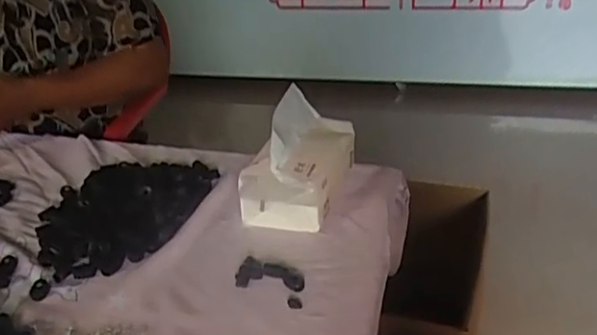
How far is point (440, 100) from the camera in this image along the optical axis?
206.8cm

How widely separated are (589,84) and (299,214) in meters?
1.864

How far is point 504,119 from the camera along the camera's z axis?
2.099 meters

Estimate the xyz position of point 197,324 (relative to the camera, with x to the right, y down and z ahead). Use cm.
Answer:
(-9.0, 14.0, 52.9)

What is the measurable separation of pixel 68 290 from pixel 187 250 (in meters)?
0.118

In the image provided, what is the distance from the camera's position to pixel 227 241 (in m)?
0.625

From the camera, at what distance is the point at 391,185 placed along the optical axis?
0.727 metres

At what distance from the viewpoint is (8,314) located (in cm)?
53.4

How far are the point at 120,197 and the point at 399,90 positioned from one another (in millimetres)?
1642

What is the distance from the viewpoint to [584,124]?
206.2 cm

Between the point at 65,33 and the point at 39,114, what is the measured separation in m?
0.129

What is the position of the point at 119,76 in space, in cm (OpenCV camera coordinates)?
(-27.9, -14.2, 92.6)

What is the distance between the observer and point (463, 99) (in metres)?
2.048

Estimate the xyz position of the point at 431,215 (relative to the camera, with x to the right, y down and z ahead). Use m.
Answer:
(0.233, 0.083, 1.036)

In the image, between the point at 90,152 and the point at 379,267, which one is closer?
the point at 379,267

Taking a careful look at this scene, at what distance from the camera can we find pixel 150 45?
3.029 ft

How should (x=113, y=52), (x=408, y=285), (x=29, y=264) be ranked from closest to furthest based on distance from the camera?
(x=29, y=264), (x=113, y=52), (x=408, y=285)

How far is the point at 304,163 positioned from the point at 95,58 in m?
0.477

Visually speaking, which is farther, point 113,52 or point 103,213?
point 113,52

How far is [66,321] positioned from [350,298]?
0.835 ft

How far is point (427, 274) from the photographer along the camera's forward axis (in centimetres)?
108.1

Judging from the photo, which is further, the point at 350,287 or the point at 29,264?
the point at 29,264

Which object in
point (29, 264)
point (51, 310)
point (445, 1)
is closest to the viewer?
point (51, 310)
